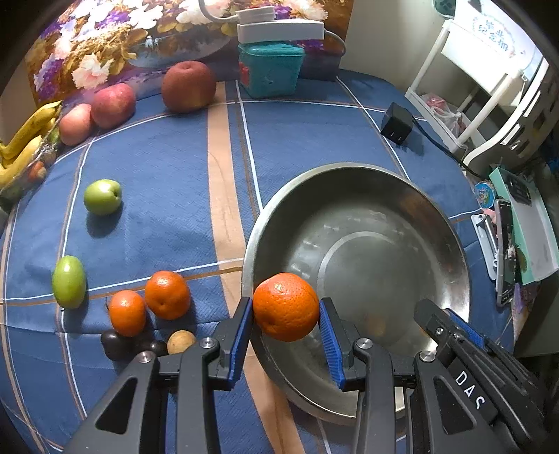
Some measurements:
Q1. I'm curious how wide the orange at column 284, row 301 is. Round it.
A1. Approximately 0.03m.

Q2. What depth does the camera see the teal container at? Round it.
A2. Looks like 0.21m.

